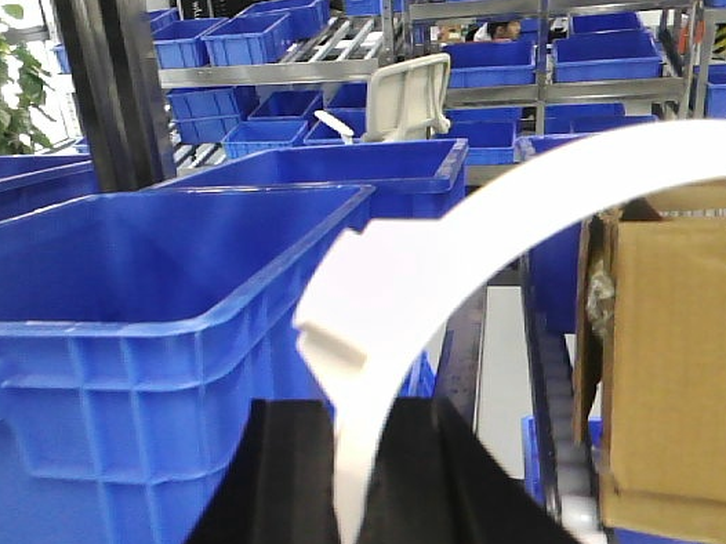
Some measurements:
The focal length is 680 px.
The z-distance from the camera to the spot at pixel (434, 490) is 91 millimetres.
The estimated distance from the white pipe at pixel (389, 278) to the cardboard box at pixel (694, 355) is 327 millimetres.
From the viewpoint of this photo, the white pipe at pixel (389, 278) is 104 millimetres away.
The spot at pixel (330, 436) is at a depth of 101 millimetres.
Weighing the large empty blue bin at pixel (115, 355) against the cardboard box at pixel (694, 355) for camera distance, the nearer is the large empty blue bin.
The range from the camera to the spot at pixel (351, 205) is 571 millimetres.
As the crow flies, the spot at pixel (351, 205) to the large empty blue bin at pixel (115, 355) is 291 millimetres.
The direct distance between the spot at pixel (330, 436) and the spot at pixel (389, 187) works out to 631 millimetres.
